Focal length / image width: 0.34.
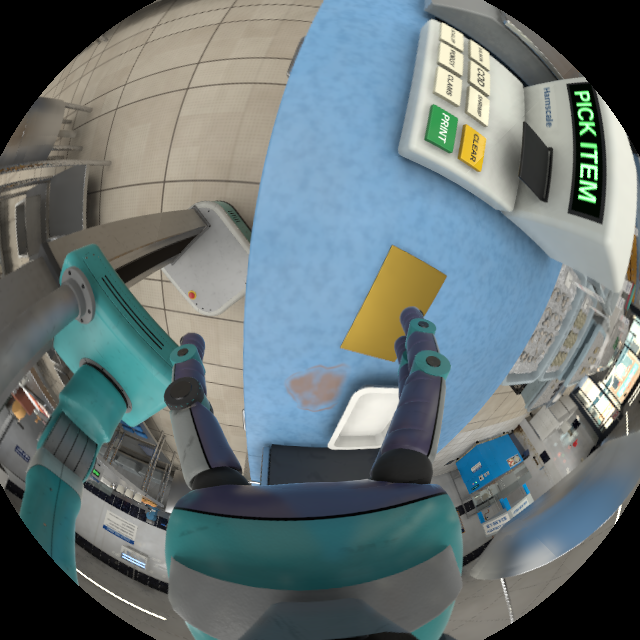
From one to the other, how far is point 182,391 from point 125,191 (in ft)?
5.064

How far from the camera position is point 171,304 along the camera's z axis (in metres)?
1.161

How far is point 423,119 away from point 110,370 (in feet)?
1.825

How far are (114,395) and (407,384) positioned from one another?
0.439 metres

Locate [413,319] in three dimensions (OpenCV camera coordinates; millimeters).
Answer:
(46, 0, 100)

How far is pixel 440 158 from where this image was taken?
6.20 inches

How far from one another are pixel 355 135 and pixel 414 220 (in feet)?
0.407

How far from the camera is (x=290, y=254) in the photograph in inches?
9.51

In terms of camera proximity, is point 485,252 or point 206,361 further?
point 206,361

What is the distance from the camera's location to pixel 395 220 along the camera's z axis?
0.749 ft

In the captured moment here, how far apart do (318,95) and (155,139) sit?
129.6 cm

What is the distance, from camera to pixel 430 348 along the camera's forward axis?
79 millimetres

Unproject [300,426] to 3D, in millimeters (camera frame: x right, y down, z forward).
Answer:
(-40, 219, 408)

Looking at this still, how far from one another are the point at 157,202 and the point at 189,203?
0.227 m

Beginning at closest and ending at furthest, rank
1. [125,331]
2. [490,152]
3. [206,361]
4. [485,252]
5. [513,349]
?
[490,152] < [125,331] < [485,252] < [513,349] < [206,361]

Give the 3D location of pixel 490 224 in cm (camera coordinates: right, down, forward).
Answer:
(25.4, -14.2, 22.9)

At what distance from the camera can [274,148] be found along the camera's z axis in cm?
17.9

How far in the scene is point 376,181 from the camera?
205mm

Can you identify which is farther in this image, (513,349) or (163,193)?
(163,193)

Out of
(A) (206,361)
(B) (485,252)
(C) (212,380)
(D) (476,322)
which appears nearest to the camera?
(B) (485,252)

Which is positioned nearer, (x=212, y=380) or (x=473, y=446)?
(x=212, y=380)

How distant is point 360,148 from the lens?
0.604ft

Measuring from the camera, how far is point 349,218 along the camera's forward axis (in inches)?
8.87
